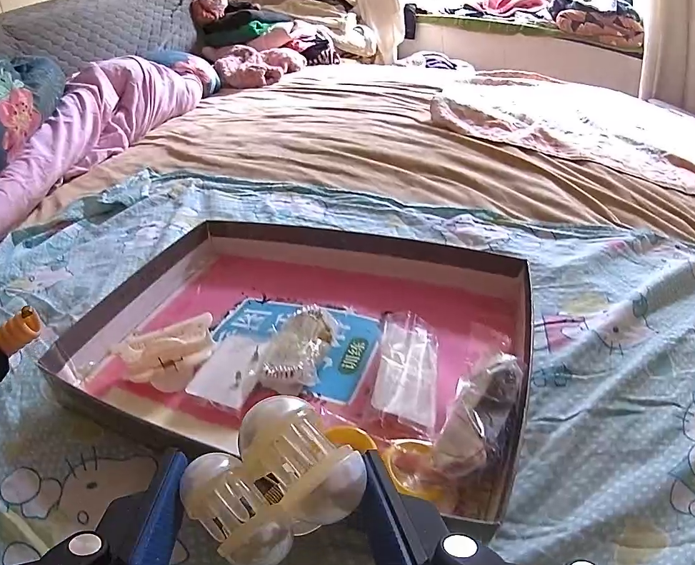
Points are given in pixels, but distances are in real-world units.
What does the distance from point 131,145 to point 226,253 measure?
724 millimetres

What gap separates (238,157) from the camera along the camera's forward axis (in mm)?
717

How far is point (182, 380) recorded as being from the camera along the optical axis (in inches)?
10.69

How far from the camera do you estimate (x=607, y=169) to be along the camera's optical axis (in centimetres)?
59.2

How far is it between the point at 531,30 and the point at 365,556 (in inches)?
113.37

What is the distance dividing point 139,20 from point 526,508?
2141 millimetres

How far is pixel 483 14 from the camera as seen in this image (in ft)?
7.680

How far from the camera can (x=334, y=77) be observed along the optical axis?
142.5cm

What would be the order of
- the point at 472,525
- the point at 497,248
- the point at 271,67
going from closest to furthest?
1. the point at 472,525
2. the point at 497,248
3. the point at 271,67

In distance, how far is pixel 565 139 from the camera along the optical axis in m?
0.692

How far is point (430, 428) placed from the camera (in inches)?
9.15

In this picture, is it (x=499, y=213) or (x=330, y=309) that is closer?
(x=330, y=309)

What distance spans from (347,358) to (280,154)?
502 millimetres

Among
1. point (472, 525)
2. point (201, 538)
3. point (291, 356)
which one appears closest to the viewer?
point (472, 525)

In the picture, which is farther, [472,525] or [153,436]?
[153,436]

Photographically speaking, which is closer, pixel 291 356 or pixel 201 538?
pixel 201 538

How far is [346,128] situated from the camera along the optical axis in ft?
2.639

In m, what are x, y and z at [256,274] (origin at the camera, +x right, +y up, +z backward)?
(-0.082, 0.008, -0.391)

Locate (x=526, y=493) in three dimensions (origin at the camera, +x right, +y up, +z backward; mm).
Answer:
(100, -106, -201)

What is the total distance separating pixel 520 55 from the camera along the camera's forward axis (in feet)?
7.536

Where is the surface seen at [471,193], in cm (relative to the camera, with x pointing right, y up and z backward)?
(15.6, 11.3, -52.6)

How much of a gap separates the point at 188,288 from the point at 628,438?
0.370 meters

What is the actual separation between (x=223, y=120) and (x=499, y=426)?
3.323 ft
